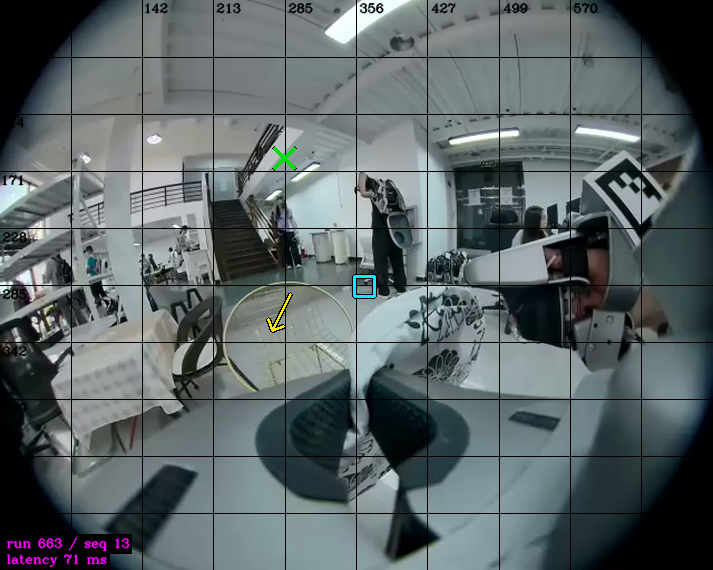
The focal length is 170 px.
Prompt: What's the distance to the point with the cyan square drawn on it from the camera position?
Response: 2.82m.

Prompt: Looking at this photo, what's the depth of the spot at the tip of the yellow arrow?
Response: 1.73m.

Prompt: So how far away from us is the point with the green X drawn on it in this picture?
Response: 2.79m.

